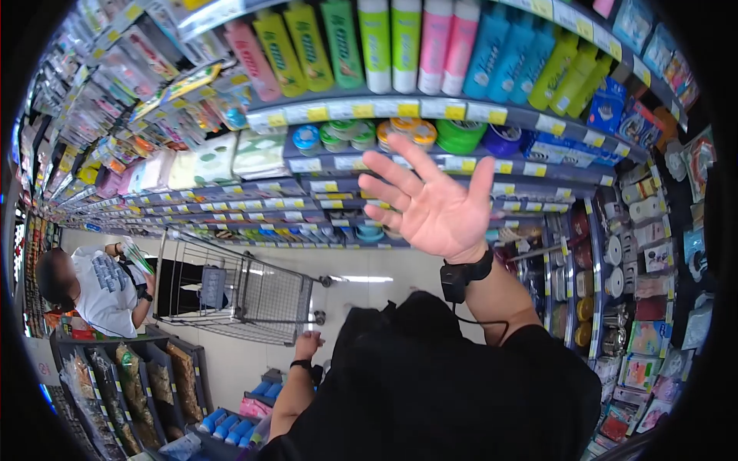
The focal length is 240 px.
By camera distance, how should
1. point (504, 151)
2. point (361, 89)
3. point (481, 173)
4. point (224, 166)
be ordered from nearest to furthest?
1. point (481, 173)
2. point (361, 89)
3. point (504, 151)
4. point (224, 166)

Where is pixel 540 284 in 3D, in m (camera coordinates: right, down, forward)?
(1.207, 0.435, 1.233)

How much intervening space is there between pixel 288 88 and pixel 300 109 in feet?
0.16

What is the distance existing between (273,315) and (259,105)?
48.34 inches

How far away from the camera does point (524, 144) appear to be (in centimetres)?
50.8

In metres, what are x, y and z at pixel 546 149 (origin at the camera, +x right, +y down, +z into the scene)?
(0.493, -0.192, 0.472)

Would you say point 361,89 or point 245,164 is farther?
point 245,164

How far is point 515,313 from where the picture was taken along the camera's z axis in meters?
0.33

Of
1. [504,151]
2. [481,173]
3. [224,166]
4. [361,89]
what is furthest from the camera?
[224,166]

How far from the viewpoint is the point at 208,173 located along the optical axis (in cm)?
67.5

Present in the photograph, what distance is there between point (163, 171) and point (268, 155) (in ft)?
1.80

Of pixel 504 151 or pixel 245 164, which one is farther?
pixel 245 164

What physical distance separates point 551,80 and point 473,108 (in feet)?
0.58

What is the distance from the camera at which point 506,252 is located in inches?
52.12

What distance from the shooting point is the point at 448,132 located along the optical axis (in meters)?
0.50

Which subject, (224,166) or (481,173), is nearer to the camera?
(481,173)

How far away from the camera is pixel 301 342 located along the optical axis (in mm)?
671

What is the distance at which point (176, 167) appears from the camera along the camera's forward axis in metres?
0.72

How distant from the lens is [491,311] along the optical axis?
33.8cm

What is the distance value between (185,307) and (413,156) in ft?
6.10

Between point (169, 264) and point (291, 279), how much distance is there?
28.00 inches

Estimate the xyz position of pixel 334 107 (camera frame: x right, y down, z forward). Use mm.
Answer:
(-53, -207, 392)

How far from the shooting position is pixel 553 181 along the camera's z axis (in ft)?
2.25
